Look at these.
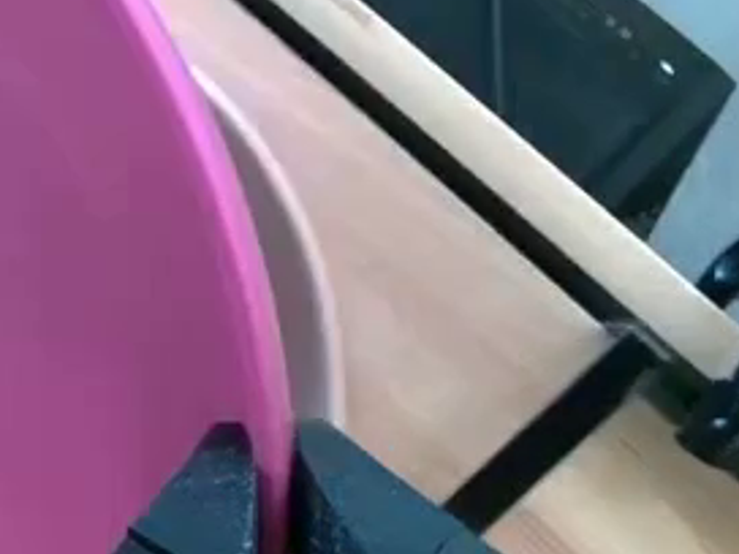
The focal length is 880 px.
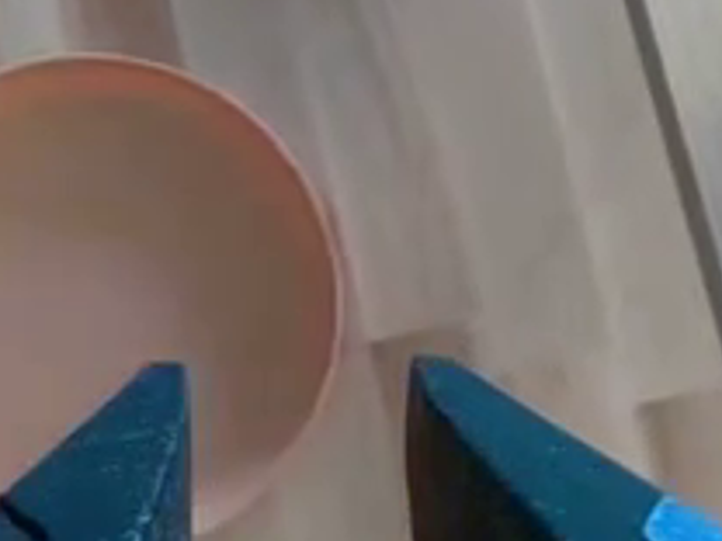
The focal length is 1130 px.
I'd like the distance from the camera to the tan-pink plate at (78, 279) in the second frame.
approx. 41.9 cm

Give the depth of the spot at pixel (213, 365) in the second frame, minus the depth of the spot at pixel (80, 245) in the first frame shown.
29.6 cm

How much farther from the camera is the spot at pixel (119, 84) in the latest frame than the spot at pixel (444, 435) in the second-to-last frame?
18.6 cm

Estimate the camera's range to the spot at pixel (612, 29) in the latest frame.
approx. 45.2 cm

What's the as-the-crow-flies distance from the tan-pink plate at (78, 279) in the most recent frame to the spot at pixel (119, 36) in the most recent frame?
approx. 9.7 cm

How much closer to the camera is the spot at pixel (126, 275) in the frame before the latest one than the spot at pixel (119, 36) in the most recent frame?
30.9 cm

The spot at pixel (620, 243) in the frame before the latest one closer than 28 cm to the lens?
no

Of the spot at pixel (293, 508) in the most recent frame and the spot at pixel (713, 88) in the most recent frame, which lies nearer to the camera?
the spot at pixel (713, 88) in the most recent frame

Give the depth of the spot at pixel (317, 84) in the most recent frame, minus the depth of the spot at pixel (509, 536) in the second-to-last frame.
6.0 cm

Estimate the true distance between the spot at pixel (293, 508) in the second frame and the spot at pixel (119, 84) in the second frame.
approx. 17.2 cm

